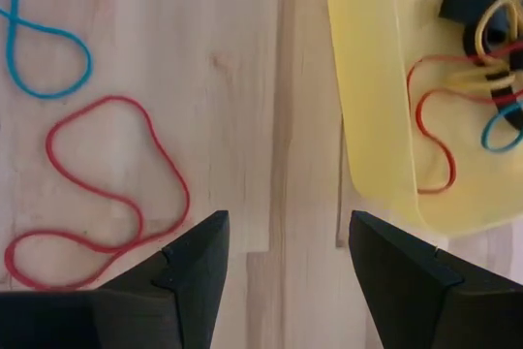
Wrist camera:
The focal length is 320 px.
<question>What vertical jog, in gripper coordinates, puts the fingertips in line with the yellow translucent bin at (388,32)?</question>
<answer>Up by 6.6 centimetres.</answer>
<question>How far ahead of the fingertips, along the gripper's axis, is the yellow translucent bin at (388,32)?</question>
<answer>5.3 centimetres.</answer>
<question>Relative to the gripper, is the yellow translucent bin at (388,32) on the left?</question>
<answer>No</answer>
